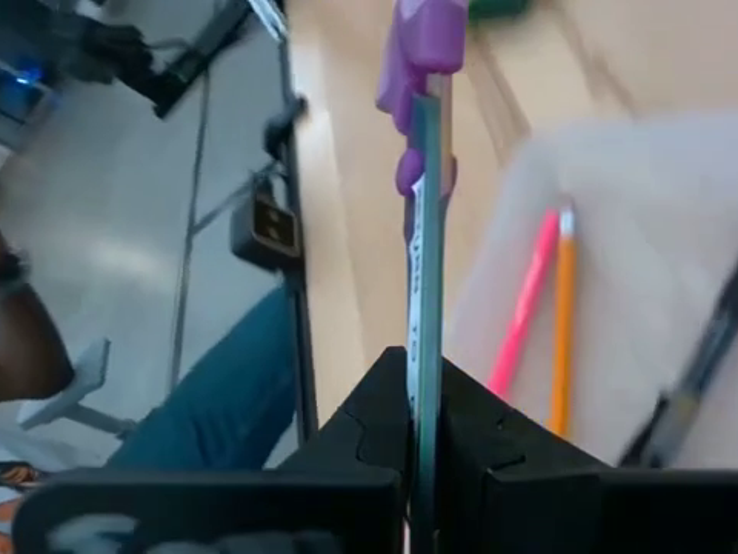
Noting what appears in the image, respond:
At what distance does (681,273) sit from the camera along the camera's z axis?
0.659 feet

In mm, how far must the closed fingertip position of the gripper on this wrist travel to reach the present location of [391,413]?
37

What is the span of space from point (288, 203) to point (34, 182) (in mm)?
5523

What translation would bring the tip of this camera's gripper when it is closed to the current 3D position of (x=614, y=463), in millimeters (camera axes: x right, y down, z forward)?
(87, 53, 83)

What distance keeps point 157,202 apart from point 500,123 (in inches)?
121.21

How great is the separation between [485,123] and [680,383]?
18.6 cm

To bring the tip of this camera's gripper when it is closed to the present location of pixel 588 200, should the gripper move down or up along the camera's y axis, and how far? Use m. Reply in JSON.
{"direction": "up", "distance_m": 0.056}

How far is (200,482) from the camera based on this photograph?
0.034 metres

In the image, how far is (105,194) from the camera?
3777 mm

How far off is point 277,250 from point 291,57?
0.276 m

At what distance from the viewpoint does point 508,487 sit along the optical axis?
0.175 feet

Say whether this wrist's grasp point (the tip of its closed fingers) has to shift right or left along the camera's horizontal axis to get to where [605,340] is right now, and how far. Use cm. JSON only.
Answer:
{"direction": "right", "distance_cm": 9.2}

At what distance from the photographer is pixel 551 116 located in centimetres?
27.4

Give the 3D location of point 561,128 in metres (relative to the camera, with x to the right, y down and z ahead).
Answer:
(0.103, -0.079, 0.267)

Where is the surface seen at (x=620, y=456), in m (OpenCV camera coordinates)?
(0.097, 0.069, 0.192)

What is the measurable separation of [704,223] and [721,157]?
31mm

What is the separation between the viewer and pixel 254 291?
195.6 centimetres

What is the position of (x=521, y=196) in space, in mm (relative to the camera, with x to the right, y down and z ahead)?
(82, -43, 268)

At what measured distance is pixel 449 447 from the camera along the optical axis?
71 mm

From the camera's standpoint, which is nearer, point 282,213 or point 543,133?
point 543,133

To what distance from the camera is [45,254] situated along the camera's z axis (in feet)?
14.492

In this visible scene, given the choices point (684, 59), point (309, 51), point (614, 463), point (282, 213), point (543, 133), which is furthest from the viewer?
point (309, 51)

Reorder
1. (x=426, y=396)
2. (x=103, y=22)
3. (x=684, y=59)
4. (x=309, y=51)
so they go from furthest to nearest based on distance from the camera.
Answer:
(x=103, y=22), (x=309, y=51), (x=684, y=59), (x=426, y=396)

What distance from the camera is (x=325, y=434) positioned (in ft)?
0.218

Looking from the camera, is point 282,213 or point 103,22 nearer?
point 282,213

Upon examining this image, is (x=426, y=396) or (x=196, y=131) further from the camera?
(x=196, y=131)

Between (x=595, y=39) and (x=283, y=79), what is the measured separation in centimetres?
34.2
